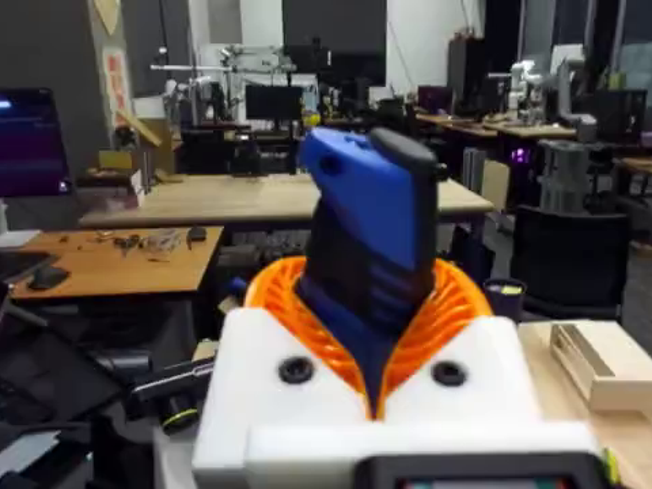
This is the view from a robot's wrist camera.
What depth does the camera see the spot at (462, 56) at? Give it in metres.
around 6.050 m
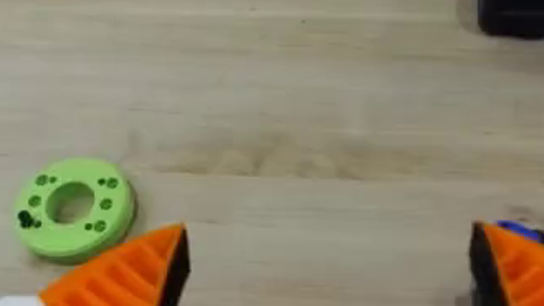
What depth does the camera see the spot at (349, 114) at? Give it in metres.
around 0.526 m
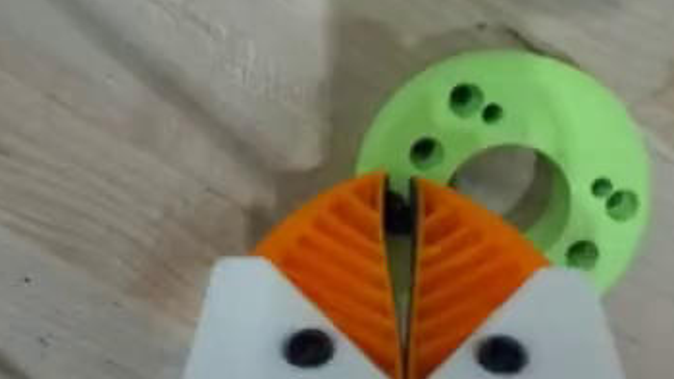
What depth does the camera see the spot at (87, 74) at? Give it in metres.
around 0.209 m
